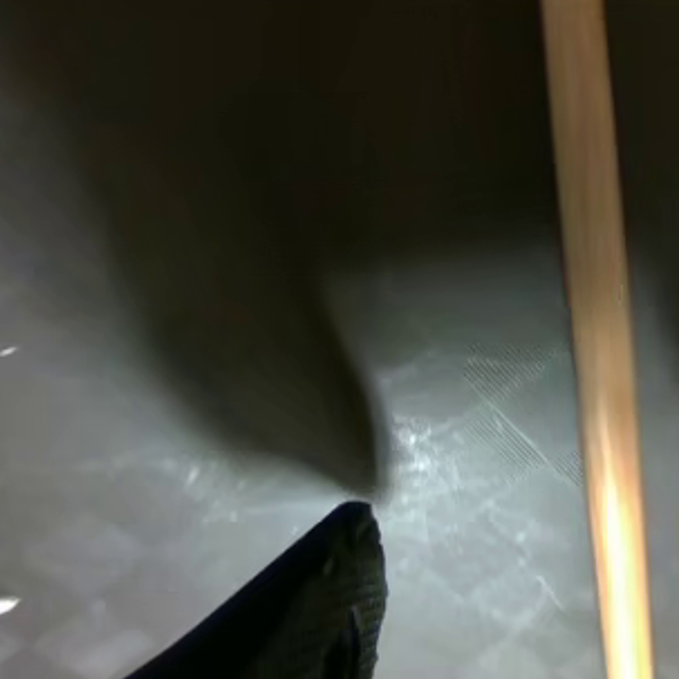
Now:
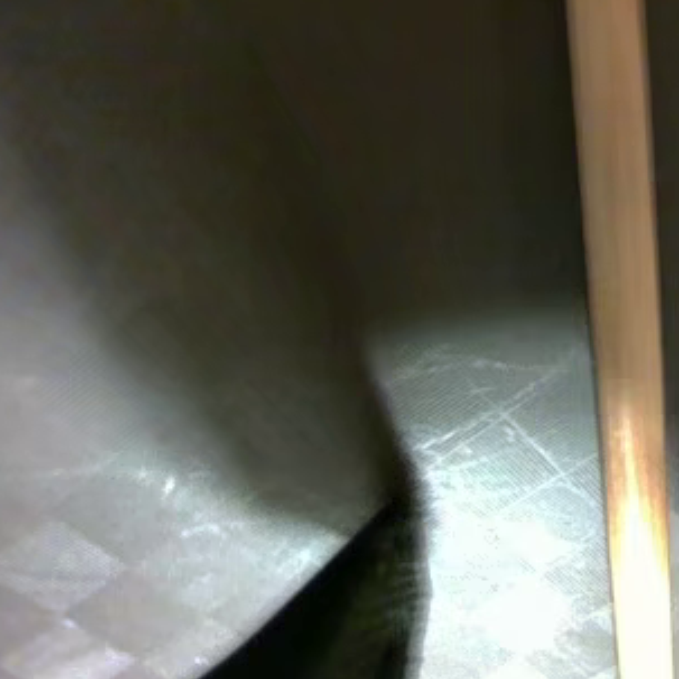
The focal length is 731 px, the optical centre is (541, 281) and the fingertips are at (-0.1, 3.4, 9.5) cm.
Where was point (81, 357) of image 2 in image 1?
[117, 360]
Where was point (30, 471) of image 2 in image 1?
[67, 465]
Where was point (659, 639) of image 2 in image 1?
[639, 613]
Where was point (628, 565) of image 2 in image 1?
[609, 545]
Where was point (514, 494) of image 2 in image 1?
[503, 480]
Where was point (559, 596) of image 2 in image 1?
[546, 577]
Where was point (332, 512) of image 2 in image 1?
[338, 499]
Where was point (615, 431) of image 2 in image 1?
[593, 421]
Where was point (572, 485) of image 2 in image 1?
[556, 471]
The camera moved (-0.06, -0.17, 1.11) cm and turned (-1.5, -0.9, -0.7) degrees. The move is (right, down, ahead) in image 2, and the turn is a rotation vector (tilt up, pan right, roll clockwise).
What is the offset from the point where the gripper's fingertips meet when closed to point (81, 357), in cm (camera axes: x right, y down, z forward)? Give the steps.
In image 1: (117, 360)
Lens distortion: small
Corrected for the turn = (117, 360) rotated by (1.5, 0.9, 0.7) degrees = (132, 335)
Shift in x = 132 − 81 = 51 px
Pixels from centre = 132 − 541 = -409 px
Depth = (focal length × move right − pixels from centre × move ahead) / shift = (731 × (-0.06) − (-409) × 1.11) / 51 = (-43.86 − (-453.99)) / 51 = 410.13 / 51 = 8.0 cm
Right of the camera = (x − centre x) × depth / focal length = (81 − 541) × 8.0 / 731 = -5.0 cm
Down from the camera = (y − centre y) × depth / focal length = (357 − 281) × 8.0 / 731 = 0.8 cm
Offset = (right, down, depth) − fingertips = (-5.0, 0.8, 8.0) − (-0.1, 3.4, 9.5) = (-4.9, -2.6, -1.5) cm
Between the fingers? no
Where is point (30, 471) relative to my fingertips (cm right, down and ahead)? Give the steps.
In image 1: (67, 465)
Lens distortion: small
Corrected for the turn = (67, 465) rotated by (1.5, 0.9, 0.7) degrees = (84, 437)
Shift in x = 84 − 30 = 54 px
Pixels from centre = 84 − 541 = -457 px
Depth = (focal length × move right − pixels from centre × move ahead) / shift = (731 × (-0.06) − (-457) × 1.11) / 54 = (-43.86 − (-507.27)) / 54 = 463.41 / 54 = 8.6 cm
Right of the camera = (x − centre x) × depth / focal length = (30 − 541) × 8.6 / 731 = -6.0 cm
Down from the camera = (y − centre y) × depth / focal length = (471 − 281) × 8.6 / 731 = 2.2 cm
Offset = (right, down, depth) − fingertips = (-6.0, 2.2, 8.6) − (-0.1, 3.4, 9.5) = (-5.9, -1.2, -0.9) cm
Between the fingers? no
